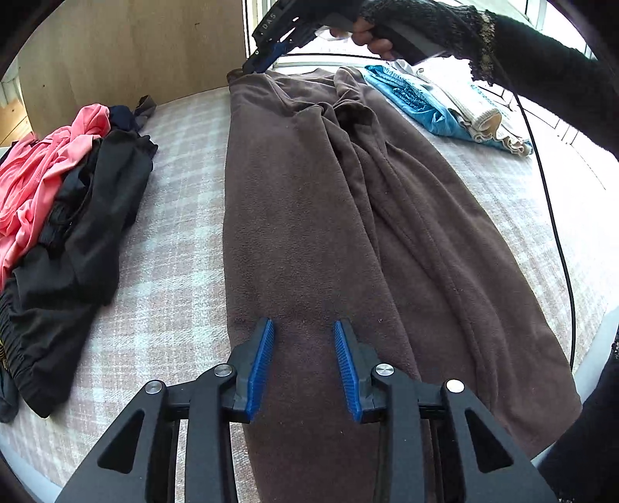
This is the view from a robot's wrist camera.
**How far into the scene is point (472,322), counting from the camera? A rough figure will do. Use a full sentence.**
The estimated depth of point (472,322) from the camera is 12 centimetres.

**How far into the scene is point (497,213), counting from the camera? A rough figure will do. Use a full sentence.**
The estimated depth of point (497,213) from the camera is 19 centimetres.

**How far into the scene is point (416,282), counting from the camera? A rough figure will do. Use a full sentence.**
The estimated depth of point (416,282) from the camera is 14 centimetres.

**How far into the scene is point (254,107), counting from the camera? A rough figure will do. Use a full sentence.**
The estimated depth of point (254,107) from the camera is 23 centimetres.

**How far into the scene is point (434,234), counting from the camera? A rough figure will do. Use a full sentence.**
The estimated depth of point (434,234) from the camera is 15 centimetres.

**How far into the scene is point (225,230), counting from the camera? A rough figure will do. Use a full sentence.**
The estimated depth of point (225,230) from the camera is 15 centimetres.

